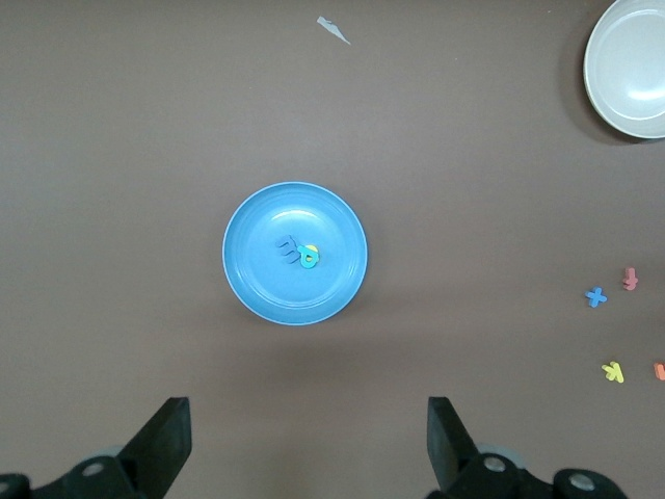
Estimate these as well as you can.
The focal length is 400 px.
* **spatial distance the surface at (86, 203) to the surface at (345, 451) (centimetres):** 52
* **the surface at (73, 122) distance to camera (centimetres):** 54
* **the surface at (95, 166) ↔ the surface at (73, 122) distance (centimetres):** 7
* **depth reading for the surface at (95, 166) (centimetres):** 55
